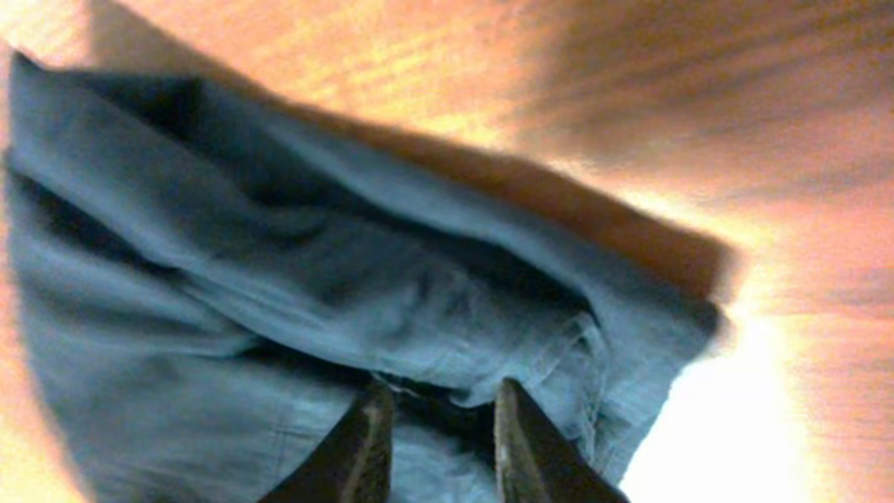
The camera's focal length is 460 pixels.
[request] Quick one: lateral offset from the jaws to the cloth near (280, 280), in m?
[reply] Left: 0.055 m.
[request] fingertips to the cloth near (280, 280), forward component along the gripper's pointing direction only, in m?
[reply] About 0.062 m.
